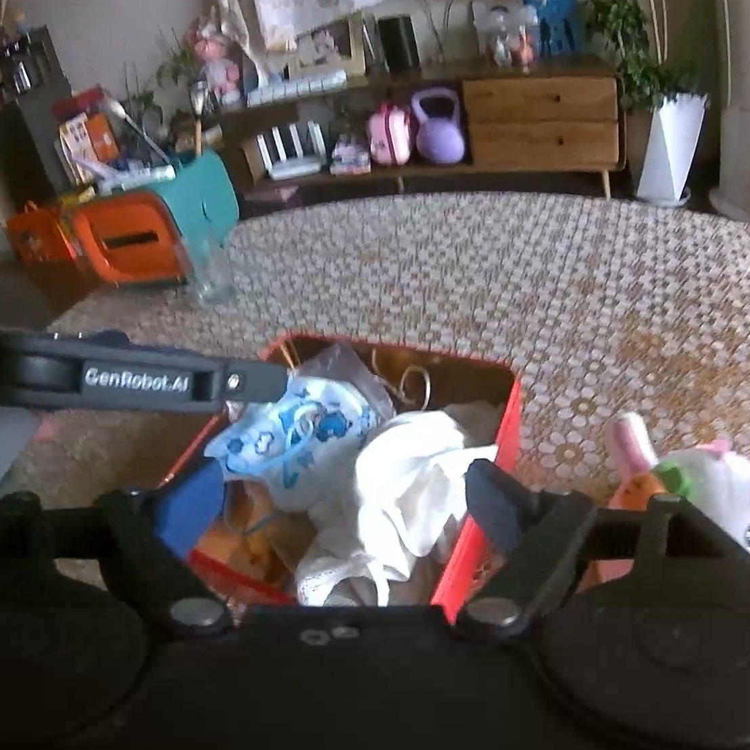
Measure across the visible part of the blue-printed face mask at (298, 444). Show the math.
Real size: about 8.5 cm
Edge pixels: (259, 482), (357, 390)
Size in the image = sqrt((357 - 259)^2 + (482 - 390)^2) = 134 px
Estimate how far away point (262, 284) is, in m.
0.576
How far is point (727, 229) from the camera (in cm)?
46.1
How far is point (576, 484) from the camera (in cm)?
28.9
